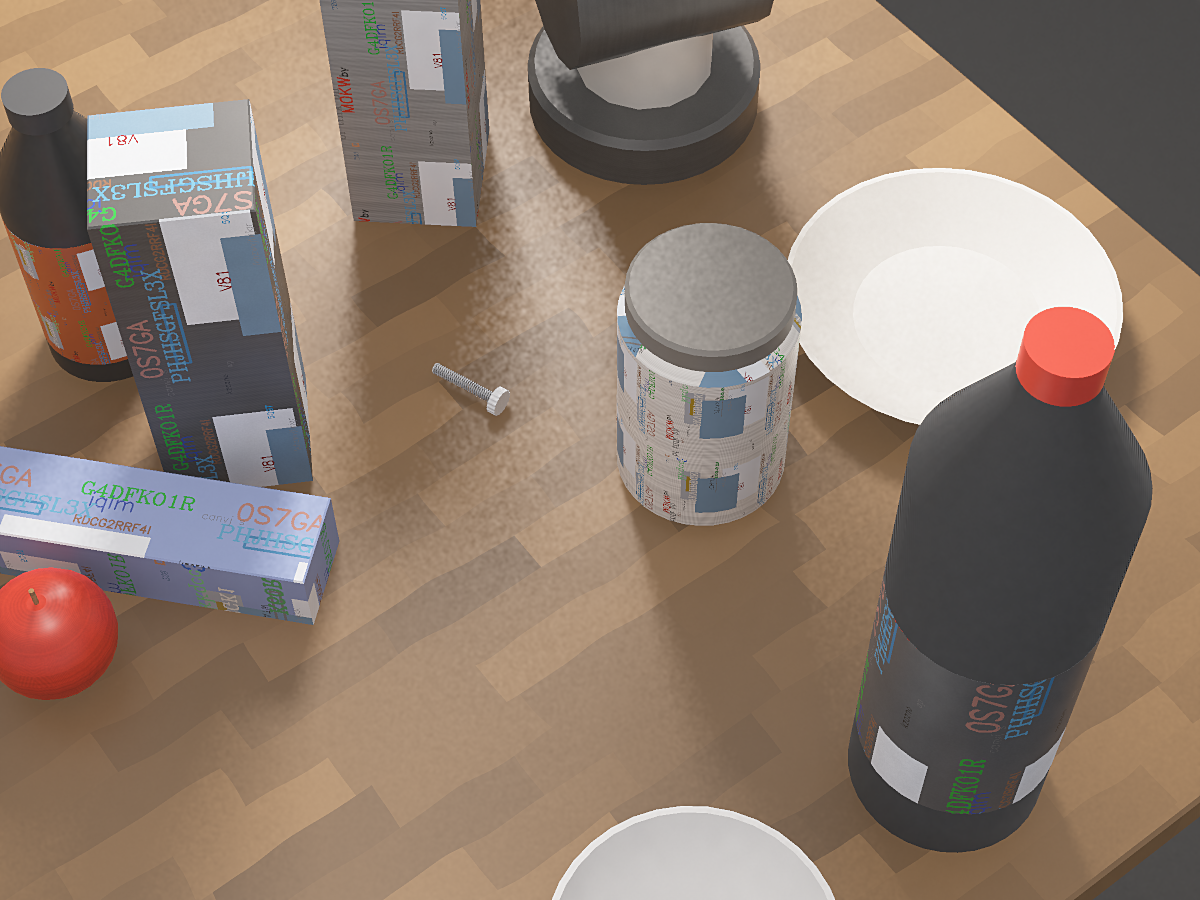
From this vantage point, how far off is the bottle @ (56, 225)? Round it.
Seen from the camera, the bottle @ (56, 225) lies at a depth of 38in.

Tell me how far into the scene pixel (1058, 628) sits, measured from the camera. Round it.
In this image, the depth of pixel (1058, 628) is roughly 30in.

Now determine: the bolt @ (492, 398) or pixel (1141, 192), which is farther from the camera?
Comparing how far the bolt @ (492, 398) and pixel (1141, 192) are from the camera, the farther is pixel (1141, 192).

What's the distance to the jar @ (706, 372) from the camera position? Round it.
Relative to the camera, the jar @ (706, 372) sits at a depth of 36in.

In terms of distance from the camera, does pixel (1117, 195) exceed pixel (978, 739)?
Yes

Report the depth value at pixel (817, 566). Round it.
Pixel (817, 566) lies at roughly 39in from the camera.

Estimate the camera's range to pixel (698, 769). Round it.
Pixel (698, 769) has a depth from the camera of 37in.

